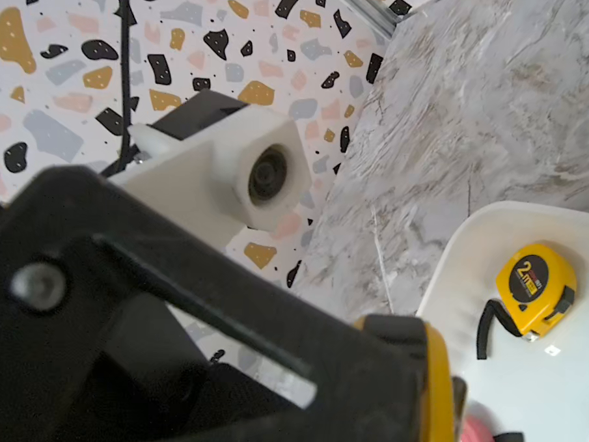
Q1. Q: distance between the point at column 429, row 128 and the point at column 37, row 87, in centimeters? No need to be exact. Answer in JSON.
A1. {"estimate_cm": 53}

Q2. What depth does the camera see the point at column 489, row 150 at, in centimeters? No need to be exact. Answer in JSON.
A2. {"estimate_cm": 43}

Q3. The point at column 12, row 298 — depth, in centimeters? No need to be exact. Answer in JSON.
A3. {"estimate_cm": 8}

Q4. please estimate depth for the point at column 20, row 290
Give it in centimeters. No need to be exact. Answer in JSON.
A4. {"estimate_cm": 8}

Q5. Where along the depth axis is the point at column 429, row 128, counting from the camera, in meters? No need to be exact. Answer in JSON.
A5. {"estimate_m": 0.56}

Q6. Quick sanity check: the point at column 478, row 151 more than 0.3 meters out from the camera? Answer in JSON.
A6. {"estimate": true}

